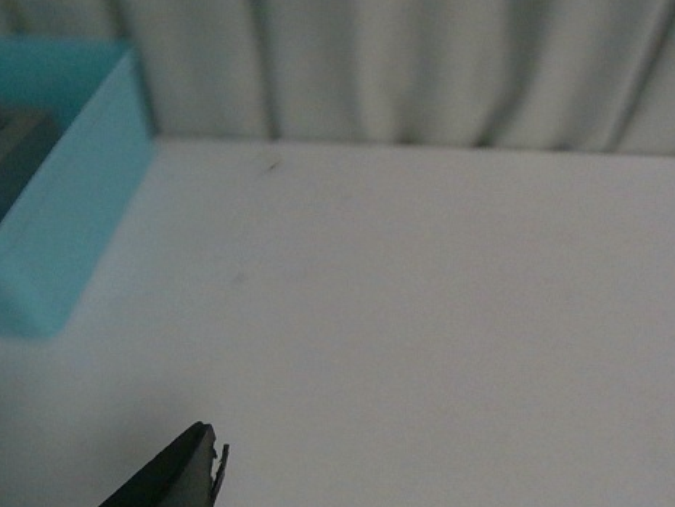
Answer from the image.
Along the viewing direction, how far away is the point at column 581, row 26? (in m) Roughly is fine.

Somewhere near 0.46m.

From the camera, how far is the point at column 505, row 401? (in m) Roughly is fine.

It's roughly 0.37m from the lens.

quick q: the point at column 559, row 172 under 0.4m from the cam? Return a boolean.

False

Estimate the distance that separates the point at column 321, row 34 and the point at column 559, row 172. (in m) Roughly is fine.

It's about 0.25m.

